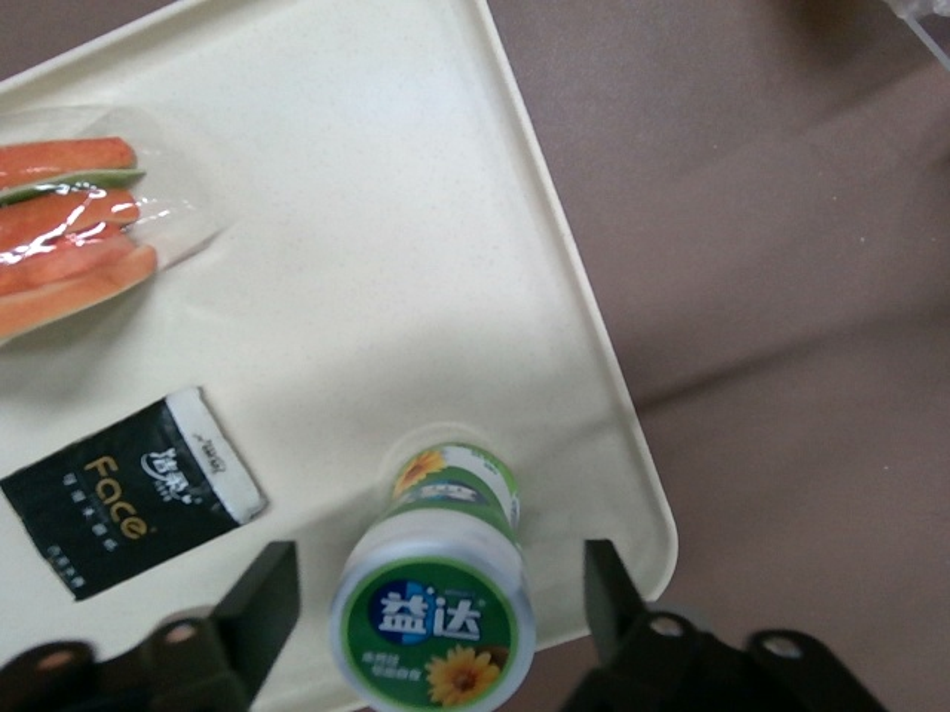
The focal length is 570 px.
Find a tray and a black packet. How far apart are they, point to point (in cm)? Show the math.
Tray: pixel (391, 300), depth ≈ 21.5 cm
Black packet: pixel (153, 485), depth ≈ 20.0 cm
Offset across the image ≈ 10.6 cm
Depth offset = 21.5 - 20.0 = 1.5 cm
Distance = sqrt(offset across the image^2 + depth offset^2) = sqrt(10.6^2 + 1.5^2) = 10.7 cm
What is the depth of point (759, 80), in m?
0.200
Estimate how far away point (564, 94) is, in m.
0.203
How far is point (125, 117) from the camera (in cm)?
20.6
